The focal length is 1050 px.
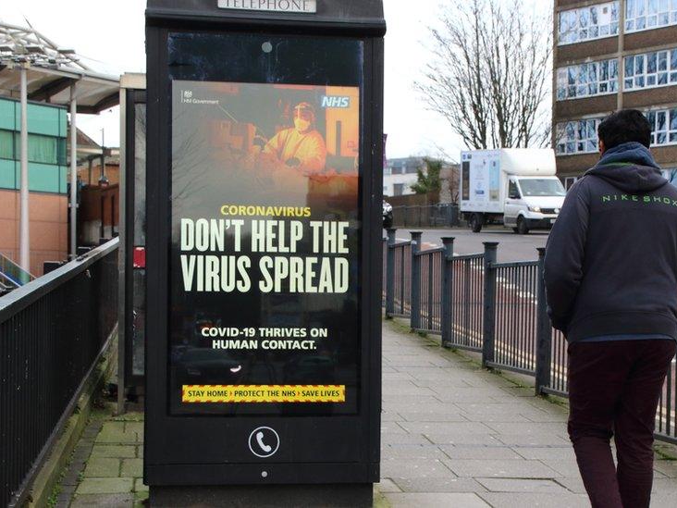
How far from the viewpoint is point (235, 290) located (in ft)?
16.0

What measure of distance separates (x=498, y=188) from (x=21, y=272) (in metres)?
17.2

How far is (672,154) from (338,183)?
2075 inches

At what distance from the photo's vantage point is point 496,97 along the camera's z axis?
59.4 m

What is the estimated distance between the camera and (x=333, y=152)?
4.92 meters

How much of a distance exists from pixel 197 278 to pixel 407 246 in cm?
957

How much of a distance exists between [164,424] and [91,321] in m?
3.15

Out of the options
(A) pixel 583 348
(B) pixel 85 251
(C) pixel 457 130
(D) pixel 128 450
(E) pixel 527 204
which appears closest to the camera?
(A) pixel 583 348

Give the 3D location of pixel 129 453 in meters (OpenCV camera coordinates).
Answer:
(-1.25, 1.19, 6.30)

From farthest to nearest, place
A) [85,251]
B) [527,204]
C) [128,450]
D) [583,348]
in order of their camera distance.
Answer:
[527,204]
[85,251]
[128,450]
[583,348]

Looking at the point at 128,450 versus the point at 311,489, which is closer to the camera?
the point at 311,489

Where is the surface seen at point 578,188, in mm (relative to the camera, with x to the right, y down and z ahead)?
(1026, -281, 4449)

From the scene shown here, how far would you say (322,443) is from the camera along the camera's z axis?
16.3 feet

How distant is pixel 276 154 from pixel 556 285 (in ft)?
4.76

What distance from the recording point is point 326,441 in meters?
4.97

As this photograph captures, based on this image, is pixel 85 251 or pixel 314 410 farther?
pixel 85 251

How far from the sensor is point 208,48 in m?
4.86

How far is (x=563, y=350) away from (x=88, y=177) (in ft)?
202

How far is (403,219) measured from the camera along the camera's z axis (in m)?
66.0

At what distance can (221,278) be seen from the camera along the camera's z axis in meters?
4.87

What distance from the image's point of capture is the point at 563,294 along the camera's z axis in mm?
4351

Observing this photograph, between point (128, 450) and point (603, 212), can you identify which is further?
point (128, 450)

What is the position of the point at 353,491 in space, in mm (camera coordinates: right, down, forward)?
(74, 1152, 5083)
